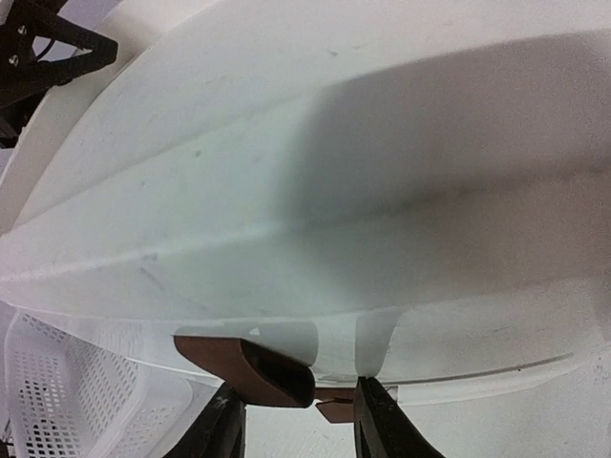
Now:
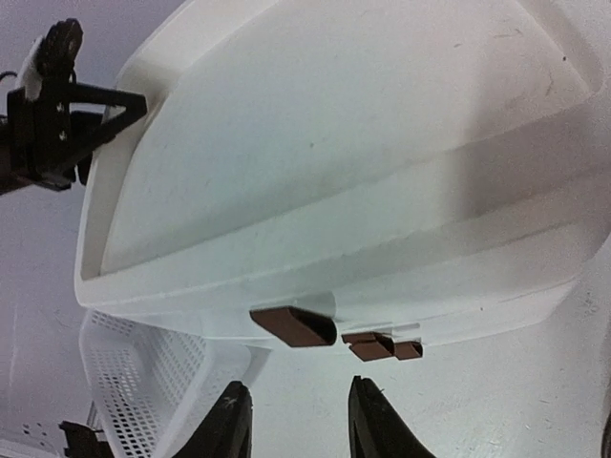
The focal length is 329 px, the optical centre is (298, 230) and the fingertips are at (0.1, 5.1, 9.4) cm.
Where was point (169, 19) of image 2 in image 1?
out of view
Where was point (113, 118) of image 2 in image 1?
[75, 56]
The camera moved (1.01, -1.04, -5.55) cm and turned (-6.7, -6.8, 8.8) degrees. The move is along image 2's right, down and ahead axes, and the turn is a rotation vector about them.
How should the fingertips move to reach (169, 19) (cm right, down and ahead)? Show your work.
Match in image 1: out of view, so can't triangulate
Depth ≈ 18.4 cm
Right of the camera ≈ -9.0 cm
Down from the camera ≈ -14.6 cm
Offset = (right, down, depth) - fingertips = (-9.0, -14.6, 18.4) - (0.1, 5.1, 9.4) = (-9.1, -19.7, 9.0) cm
Is that point where the fingertips would close? no
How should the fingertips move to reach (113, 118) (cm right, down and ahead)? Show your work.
Match in image 1: (75, 56)
Lens distortion: too large to triangulate
Depth ≈ 19.2 cm
Right of the camera ≈ -12.7 cm
Down from the camera ≈ -7.6 cm
Offset = (right, down, depth) - fingertips = (-12.7, -7.6, 19.2) - (0.1, 5.1, 9.4) = (-12.8, -12.7, 9.8) cm
Is that point where the fingertips would close? no
